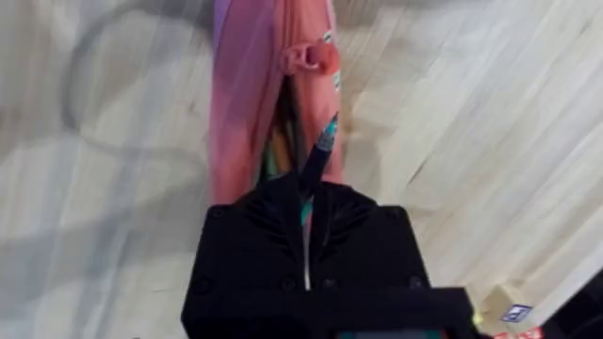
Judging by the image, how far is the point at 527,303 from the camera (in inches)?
15.98

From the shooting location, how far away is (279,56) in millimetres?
176

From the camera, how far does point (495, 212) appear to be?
367 mm

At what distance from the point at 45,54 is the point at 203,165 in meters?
0.135

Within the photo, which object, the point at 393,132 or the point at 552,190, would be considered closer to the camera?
the point at 393,132

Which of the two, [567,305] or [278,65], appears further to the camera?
[567,305]

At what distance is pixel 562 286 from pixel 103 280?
0.543 m

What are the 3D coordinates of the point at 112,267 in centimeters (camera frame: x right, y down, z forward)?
(-18.7, 10.0, 33.4)

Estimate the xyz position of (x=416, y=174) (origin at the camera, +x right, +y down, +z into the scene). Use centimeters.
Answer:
(10.7, 1.0, 33.0)

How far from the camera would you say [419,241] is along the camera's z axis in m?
0.372

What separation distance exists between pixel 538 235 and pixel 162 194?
0.406m

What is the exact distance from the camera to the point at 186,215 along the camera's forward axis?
318 mm

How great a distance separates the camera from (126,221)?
31.3 centimetres

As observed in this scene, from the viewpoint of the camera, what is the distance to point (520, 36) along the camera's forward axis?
279 mm

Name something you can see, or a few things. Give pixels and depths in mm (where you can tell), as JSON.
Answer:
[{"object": "dark pen", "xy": [320, 154]}, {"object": "bag", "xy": [243, 104], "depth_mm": 193}]

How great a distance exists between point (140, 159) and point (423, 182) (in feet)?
0.845

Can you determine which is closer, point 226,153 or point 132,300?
point 226,153

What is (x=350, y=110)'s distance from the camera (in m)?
0.291
